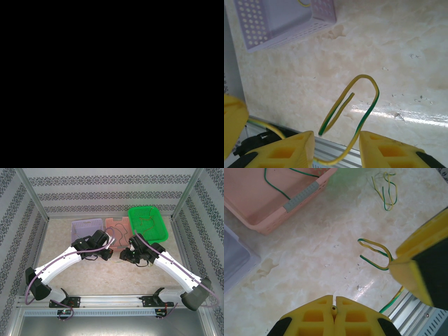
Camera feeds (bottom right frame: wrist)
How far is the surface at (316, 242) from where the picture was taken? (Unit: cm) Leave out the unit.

32.3

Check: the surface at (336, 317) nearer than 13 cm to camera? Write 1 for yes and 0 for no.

1

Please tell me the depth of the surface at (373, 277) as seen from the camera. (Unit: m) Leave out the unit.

0.344

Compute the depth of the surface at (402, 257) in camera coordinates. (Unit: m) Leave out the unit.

0.104

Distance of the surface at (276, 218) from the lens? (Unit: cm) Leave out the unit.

22.9

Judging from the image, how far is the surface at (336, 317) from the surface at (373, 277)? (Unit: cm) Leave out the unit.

29.6

